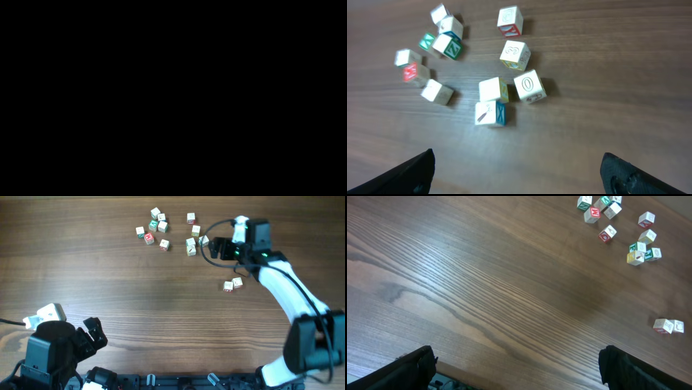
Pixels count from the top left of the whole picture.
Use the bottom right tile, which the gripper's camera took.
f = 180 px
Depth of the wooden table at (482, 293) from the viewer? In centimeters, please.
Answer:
It's 40 centimeters away.
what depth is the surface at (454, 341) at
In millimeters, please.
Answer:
The surface at (454, 341) sits about 372 millimeters away.
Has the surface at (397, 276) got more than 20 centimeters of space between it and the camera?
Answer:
yes
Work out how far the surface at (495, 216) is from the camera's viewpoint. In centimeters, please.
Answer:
Somewhere near 45 centimeters.
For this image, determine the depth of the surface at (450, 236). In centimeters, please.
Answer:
42 centimeters from the camera.
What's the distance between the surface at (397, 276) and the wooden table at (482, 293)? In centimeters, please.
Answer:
18 centimeters or so.
